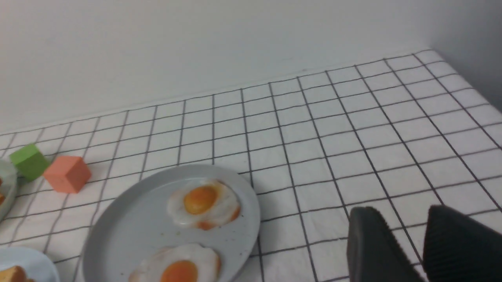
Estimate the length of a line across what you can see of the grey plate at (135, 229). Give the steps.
Physical size ≈ 18.2 cm
Edge pixels: (96, 223), (259, 223)
Apparent size = 259 - 96 = 163 px
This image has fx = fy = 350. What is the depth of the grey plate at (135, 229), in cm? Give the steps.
Depth = focal length × physical size / apparent size = 350 × 18.2 / 163 = 39.1 cm
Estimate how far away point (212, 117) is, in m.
0.55
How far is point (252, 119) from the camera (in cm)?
52.8
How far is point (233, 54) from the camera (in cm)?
57.2
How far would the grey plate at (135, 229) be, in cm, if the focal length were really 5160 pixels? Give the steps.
Depth = focal length × physical size / apparent size = 5160 × 18.2 / 163 = 576.1 cm
